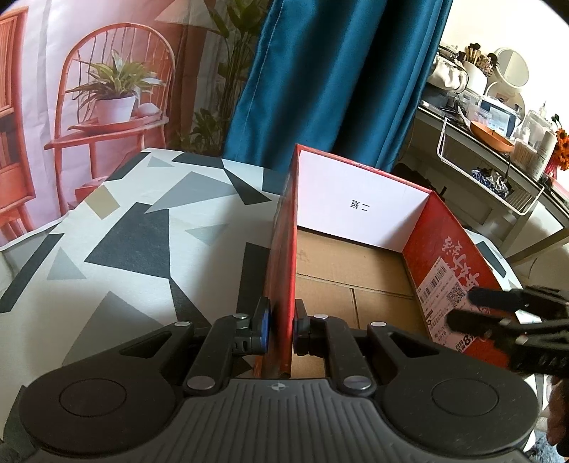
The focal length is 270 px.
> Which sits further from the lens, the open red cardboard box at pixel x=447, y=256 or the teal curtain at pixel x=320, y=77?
the teal curtain
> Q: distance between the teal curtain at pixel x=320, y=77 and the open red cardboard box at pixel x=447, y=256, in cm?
38.9 centimeters
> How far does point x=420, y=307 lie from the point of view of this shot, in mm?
326 millimeters
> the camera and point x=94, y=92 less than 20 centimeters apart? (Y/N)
N
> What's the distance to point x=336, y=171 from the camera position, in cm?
35.4 centimeters
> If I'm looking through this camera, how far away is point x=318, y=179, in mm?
360 millimeters
